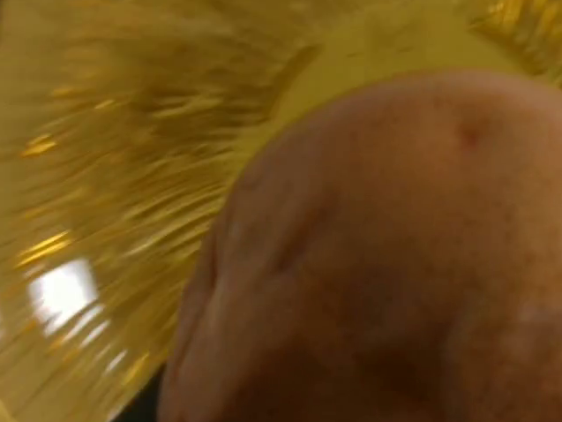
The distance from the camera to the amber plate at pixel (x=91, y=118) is 8.8 inches.
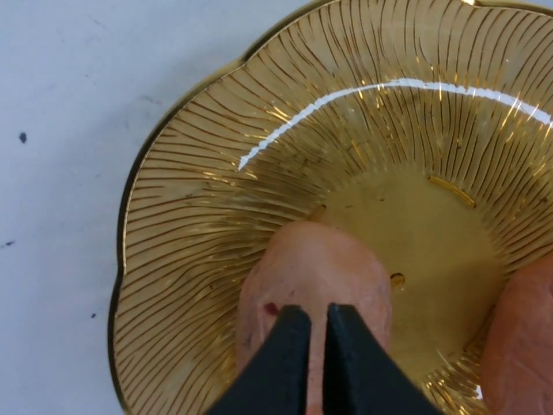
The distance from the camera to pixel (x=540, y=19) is 7.6 inches.
